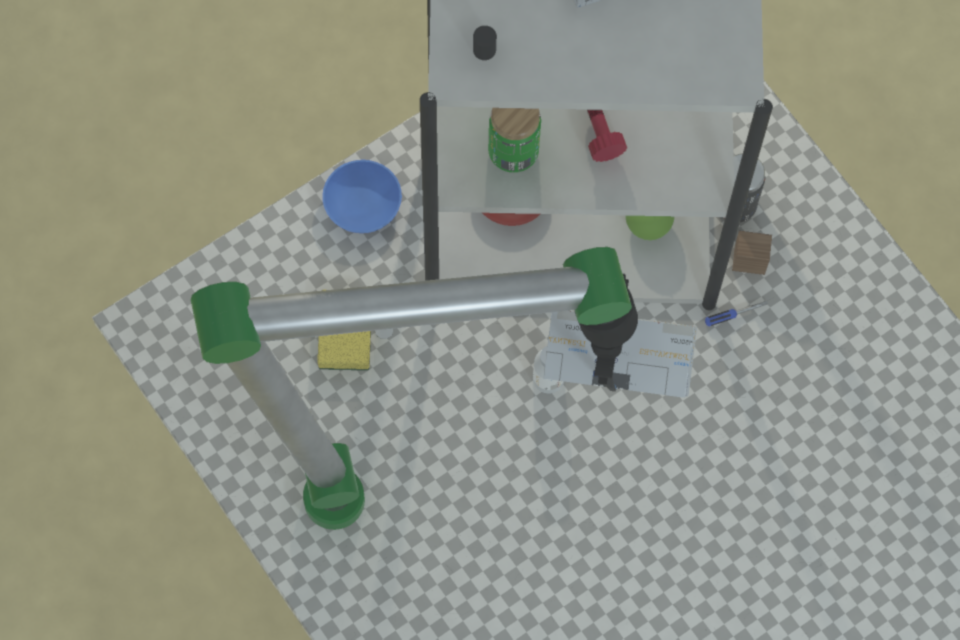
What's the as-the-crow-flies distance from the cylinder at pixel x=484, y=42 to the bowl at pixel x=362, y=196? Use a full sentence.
Measured point to point, the cylinder at pixel x=484, y=42 and the bowl at pixel x=362, y=196 are 0.71 m apart.
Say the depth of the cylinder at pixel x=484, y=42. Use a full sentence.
The cylinder at pixel x=484, y=42 appears at a camera distance of 2.82 m.
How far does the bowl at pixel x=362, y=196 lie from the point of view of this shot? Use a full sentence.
The distance from the camera to the bowl at pixel x=362, y=196 is 3.50 m.
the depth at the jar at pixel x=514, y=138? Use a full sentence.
Looking through the camera, the jar at pixel x=514, y=138 is about 3.05 m away.
